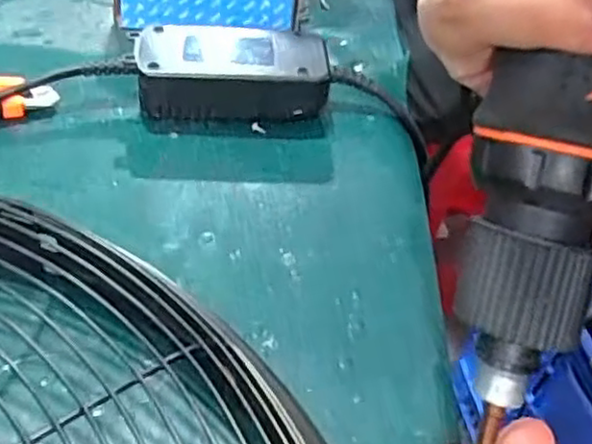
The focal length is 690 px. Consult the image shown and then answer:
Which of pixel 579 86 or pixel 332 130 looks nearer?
pixel 579 86

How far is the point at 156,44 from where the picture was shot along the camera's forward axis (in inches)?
15.98

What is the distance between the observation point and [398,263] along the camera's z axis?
355 millimetres

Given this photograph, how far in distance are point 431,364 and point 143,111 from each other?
223 mm

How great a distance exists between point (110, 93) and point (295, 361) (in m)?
0.213

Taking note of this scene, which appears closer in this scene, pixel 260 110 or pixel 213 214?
pixel 213 214

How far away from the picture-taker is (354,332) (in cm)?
32.6

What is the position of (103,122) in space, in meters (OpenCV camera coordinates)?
(-0.118, -0.061, 0.409)

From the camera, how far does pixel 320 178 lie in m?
0.392

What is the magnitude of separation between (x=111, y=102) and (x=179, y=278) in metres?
0.144

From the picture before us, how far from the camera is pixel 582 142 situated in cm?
15.9

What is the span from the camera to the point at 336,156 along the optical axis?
0.408 m

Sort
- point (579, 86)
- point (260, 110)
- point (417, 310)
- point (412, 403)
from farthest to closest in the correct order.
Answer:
point (260, 110)
point (417, 310)
point (412, 403)
point (579, 86)

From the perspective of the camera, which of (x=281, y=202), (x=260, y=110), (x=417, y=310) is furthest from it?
(x=260, y=110)

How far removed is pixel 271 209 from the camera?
1.224 ft

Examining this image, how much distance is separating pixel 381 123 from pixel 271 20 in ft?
0.387

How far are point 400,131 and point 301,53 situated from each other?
0.258 feet

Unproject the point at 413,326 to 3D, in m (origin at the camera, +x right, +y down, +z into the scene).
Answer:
(0.054, 0.047, 0.331)

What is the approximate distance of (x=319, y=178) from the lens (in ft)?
1.290

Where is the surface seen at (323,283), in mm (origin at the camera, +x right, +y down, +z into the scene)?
(13, 29, 343)

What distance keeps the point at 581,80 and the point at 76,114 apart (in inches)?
12.71

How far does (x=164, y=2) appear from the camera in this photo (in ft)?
1.546

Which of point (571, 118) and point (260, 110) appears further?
point (260, 110)
